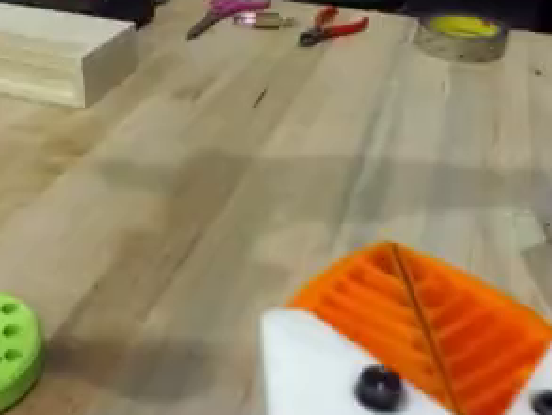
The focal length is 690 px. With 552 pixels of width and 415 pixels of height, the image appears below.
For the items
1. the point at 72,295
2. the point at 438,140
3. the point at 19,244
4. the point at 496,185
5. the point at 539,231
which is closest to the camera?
the point at 72,295

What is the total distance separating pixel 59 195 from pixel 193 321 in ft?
0.584

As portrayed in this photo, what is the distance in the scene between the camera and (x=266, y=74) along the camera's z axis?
745mm

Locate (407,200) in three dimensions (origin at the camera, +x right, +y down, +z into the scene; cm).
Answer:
(10.2, -0.5, 54.4)

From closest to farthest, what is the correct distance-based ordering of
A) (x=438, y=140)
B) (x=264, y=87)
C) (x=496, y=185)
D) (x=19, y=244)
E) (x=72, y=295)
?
(x=72, y=295) → (x=19, y=244) → (x=496, y=185) → (x=438, y=140) → (x=264, y=87)

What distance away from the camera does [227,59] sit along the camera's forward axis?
77.7 cm

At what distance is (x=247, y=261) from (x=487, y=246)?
0.173m

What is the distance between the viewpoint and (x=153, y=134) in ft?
2.002

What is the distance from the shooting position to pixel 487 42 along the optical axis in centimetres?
80.9

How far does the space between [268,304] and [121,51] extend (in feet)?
1.241

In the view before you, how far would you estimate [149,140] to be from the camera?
603 mm

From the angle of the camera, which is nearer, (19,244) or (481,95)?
(19,244)

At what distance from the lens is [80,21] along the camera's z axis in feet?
2.298

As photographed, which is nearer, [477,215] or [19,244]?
[19,244]

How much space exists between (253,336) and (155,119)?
30.0 centimetres

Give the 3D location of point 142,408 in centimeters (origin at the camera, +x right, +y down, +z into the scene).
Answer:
(-7.0, 10.4, 35.3)

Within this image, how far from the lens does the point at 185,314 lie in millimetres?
415

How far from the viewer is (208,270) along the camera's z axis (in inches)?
17.82

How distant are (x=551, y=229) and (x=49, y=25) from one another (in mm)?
508

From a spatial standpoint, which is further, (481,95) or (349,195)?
(481,95)

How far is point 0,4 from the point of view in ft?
2.405

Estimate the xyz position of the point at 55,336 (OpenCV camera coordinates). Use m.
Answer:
(-0.128, 0.075, 0.390)

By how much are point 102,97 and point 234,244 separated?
10.91 inches
